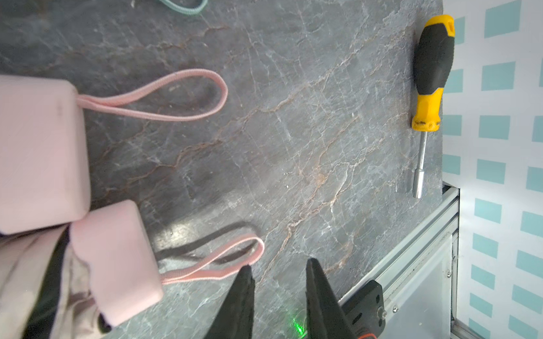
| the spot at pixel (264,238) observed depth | 170 mm. |
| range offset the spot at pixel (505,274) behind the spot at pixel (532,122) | 80 mm. |
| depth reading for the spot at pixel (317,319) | 71 mm. |
